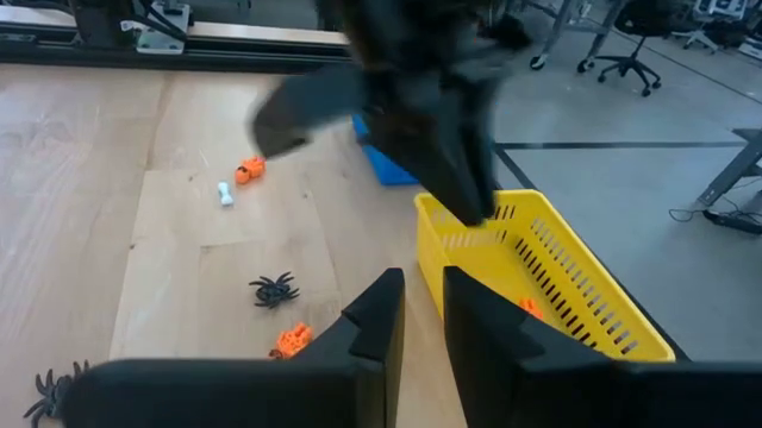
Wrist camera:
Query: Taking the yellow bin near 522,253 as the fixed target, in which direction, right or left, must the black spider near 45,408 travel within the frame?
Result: right
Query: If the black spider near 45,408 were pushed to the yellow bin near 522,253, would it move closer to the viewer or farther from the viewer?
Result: farther
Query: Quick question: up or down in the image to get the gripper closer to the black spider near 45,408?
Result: down
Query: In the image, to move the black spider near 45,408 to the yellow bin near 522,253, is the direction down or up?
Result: up
